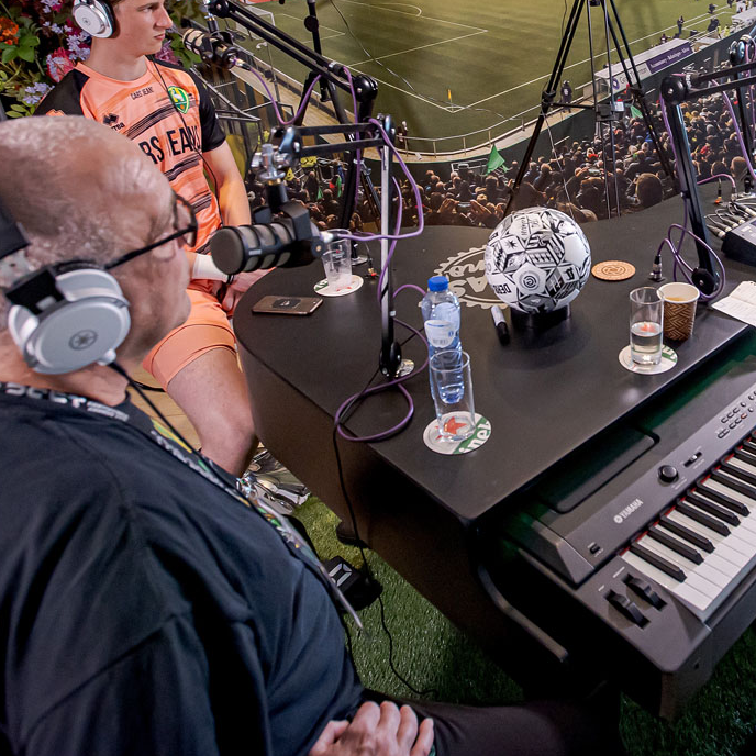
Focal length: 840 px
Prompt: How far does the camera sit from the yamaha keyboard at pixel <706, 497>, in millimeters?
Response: Approximately 1305 mm

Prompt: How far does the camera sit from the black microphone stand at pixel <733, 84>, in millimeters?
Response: Approximately 1551 mm

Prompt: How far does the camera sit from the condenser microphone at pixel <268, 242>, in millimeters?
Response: Approximately 1103 mm

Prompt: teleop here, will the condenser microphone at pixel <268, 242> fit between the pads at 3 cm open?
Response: No

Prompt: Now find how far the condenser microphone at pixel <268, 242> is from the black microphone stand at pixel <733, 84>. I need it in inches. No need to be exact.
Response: Approximately 36 in

